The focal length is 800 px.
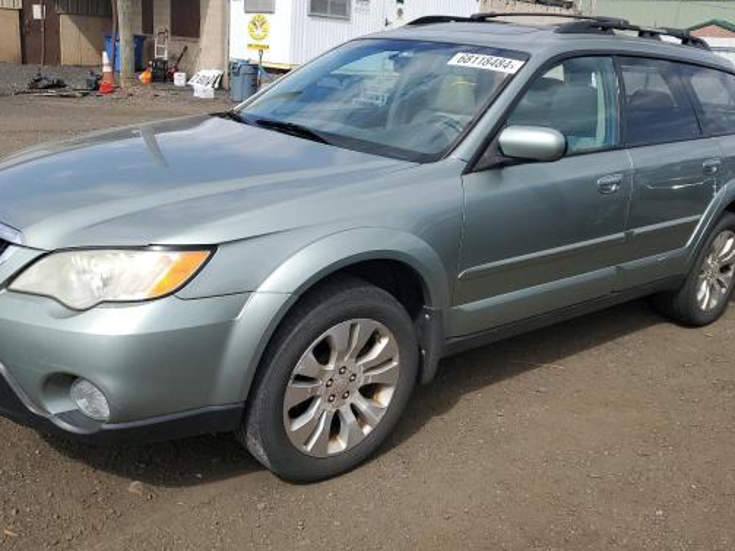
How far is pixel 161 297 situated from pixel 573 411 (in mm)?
2230

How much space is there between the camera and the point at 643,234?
424 cm

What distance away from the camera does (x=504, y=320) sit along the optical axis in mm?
3657

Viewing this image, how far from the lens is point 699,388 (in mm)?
4274

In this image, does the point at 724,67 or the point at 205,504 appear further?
the point at 724,67

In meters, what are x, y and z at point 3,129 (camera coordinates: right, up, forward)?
(-5.02, 2.02, 11.00)

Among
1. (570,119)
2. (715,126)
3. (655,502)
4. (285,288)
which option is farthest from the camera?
(715,126)

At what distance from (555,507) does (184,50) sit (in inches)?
843

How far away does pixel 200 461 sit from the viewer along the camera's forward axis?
316cm

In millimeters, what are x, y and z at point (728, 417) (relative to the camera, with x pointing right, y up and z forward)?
(1779, -699, 3952)

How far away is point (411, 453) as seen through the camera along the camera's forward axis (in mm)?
3346

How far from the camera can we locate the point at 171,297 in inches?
97.9

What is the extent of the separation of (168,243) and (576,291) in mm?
2207

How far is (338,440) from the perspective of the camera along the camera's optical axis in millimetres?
3088

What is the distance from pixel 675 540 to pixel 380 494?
1087 millimetres

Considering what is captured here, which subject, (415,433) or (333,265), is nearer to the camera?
(333,265)

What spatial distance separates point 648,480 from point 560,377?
3.24 feet

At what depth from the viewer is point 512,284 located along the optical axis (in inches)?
141

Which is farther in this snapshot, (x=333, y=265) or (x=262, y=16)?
(x=262, y=16)

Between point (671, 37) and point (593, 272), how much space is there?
2069mm

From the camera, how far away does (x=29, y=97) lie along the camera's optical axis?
15.9m

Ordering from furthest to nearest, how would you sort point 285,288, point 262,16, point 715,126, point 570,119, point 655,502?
point 262,16 → point 715,126 → point 570,119 → point 655,502 → point 285,288

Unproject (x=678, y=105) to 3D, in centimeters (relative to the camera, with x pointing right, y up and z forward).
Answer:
(177, 97, 455)
